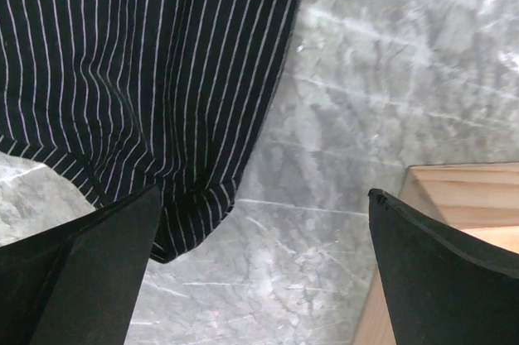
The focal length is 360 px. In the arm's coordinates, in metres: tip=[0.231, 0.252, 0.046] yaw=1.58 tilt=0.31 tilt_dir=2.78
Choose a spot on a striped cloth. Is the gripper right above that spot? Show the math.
Striped cloth: at (101, 56)
Spot straight below the gripper: (255, 146)
Offset right in the picture ≈ -0.063 m
Offset up in the picture ≈ 0.049 m
Picture right, in the arm's axes = (cos(yaw), sin(yaw)) = (cos(1.58), sin(1.58)) = (-0.009, 1.000)
Picture up, in the arm's axes = (-sin(yaw), cos(yaw)) = (-1.000, -0.009)
Move = offset right × picture right + offset up × picture up = -0.063 × (-0.009, 1.000) + 0.049 × (-1.000, -0.009) = (-0.048, -0.063) m
Goal = tip + move = (0.231, 0.252) + (-0.048, -0.063) = (0.183, 0.189) m
Length of the move = √((-0.048)² + (-0.063)²) = 0.079 m
Lined up (within 0.02 m)? 0.079 ≥ 0.02, so no
